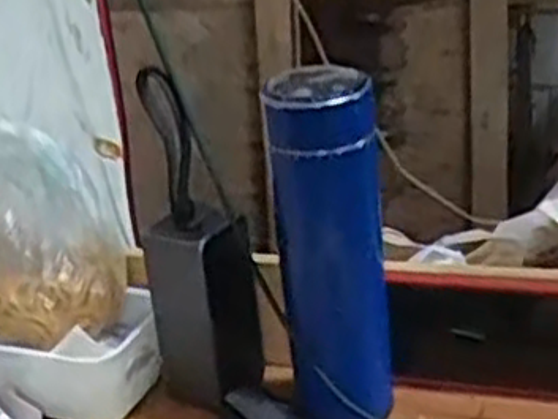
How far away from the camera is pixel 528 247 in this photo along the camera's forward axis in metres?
1.091

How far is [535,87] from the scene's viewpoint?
211.2 centimetres

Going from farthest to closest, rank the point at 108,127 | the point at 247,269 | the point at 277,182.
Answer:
the point at 108,127 → the point at 247,269 → the point at 277,182

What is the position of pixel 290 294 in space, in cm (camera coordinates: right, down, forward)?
(0.7, 5.3, 62.8)

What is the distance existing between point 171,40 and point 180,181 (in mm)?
1467

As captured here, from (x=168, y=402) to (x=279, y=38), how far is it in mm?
1357

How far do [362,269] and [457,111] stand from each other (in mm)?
1246

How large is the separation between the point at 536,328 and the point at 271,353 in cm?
18.6

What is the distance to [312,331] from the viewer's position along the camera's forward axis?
618mm

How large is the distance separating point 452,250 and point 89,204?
0.521 meters

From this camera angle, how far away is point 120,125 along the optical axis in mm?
902

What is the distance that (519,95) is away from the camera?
2.036m

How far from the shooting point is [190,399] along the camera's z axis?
0.675m

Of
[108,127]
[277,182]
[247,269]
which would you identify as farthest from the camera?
[108,127]

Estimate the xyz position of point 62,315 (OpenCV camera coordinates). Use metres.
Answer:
(-0.138, 0.068, 0.652)

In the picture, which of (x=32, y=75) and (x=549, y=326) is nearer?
(x=549, y=326)

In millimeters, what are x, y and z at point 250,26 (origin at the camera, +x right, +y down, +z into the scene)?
(-53, -349, 1943)

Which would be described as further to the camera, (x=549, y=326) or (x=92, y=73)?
(x=92, y=73)

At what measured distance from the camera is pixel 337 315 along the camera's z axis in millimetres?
618

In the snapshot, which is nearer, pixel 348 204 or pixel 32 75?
pixel 348 204

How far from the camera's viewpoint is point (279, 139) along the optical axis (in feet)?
1.850

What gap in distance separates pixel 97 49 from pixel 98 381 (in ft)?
1.073

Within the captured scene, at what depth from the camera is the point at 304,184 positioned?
581 millimetres
